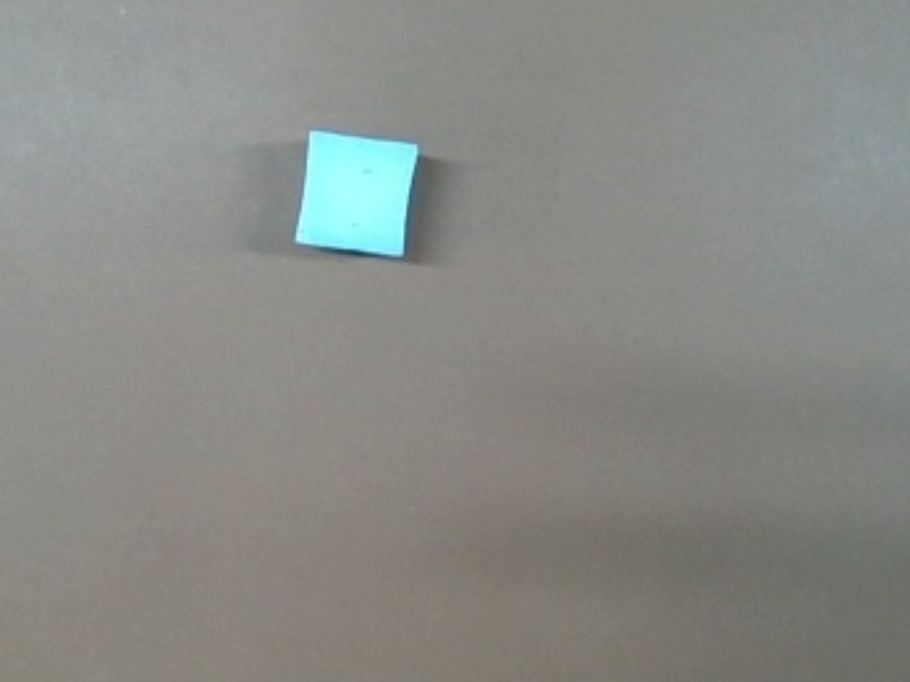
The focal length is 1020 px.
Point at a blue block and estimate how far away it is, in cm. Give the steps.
Location: (357, 179)
Edges: (349, 251), (364, 139)
Apparent span = sqrt((364 - 349)**2 + (251 - 139)**2) = 113 px
Physical span ~ 6.1 cm
Depth = focal length * physical span / apparent span = 1020 * 6.1 / 113 = 55.1 cm
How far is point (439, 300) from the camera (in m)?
0.62
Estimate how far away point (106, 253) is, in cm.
62.7
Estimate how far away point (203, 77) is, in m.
0.61
